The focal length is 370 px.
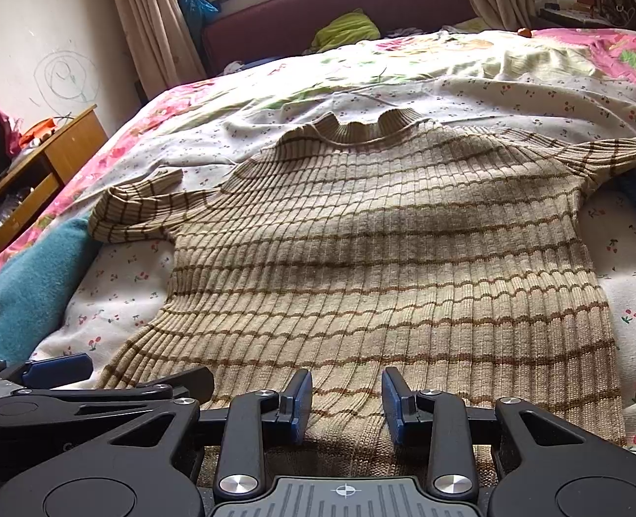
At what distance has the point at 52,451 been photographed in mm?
82

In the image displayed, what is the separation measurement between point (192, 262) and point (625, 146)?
444 millimetres

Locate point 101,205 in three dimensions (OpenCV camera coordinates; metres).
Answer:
(-0.292, -0.076, 0.431)

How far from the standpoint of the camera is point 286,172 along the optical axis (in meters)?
0.439

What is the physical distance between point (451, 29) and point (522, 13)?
1.301 ft

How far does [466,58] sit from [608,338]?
0.705m

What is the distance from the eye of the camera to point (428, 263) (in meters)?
0.269

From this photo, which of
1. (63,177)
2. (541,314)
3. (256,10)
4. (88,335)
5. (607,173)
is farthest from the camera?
(256,10)

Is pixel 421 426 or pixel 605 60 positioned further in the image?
pixel 605 60

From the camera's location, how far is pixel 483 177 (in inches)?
11.88

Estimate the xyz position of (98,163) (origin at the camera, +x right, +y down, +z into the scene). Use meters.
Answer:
(-0.664, -0.297, 0.939)

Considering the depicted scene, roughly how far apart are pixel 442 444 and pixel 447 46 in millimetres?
995

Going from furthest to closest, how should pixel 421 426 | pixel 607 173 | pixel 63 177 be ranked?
1. pixel 63 177
2. pixel 607 173
3. pixel 421 426

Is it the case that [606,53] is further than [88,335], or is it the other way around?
[606,53]

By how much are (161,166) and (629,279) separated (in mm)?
659

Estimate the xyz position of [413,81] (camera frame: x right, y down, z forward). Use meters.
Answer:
(0.163, -0.318, 0.584)

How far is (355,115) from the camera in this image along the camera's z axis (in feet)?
1.841

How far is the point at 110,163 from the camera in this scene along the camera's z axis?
3.011ft

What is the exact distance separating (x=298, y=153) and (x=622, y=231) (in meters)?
0.373

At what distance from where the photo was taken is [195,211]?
0.428 meters

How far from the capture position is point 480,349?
0.186 metres

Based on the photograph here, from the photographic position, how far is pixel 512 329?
0.187m

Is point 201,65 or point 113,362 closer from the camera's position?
point 113,362
